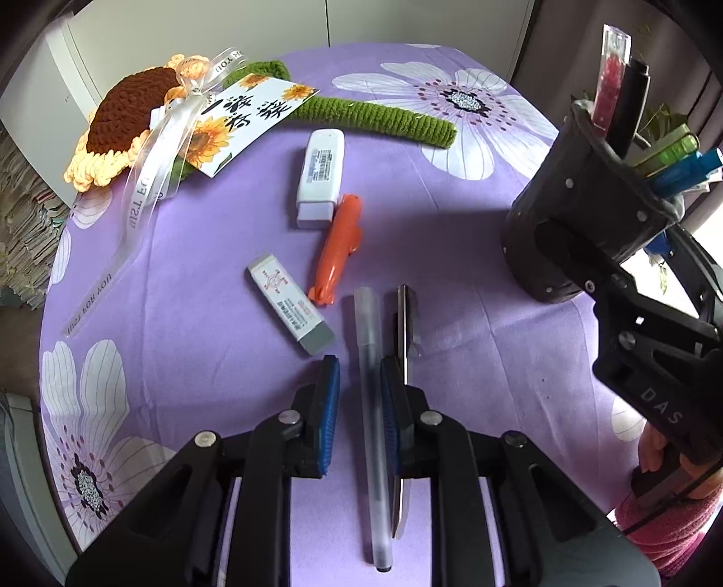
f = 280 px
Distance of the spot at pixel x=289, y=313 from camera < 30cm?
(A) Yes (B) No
(A) Yes

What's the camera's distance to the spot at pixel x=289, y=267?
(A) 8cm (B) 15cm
(B) 15cm

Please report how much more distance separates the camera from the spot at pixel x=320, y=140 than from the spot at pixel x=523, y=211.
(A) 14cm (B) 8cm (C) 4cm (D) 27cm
(C) 4cm

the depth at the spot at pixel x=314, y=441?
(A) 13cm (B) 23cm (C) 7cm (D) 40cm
(C) 7cm

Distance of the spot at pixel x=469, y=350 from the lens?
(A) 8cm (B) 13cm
(B) 13cm

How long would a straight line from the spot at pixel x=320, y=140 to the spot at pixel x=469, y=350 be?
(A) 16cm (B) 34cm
(A) 16cm

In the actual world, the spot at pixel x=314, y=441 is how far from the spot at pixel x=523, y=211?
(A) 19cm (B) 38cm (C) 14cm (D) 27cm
(C) 14cm

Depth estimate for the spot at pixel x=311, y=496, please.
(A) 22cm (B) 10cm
(B) 10cm

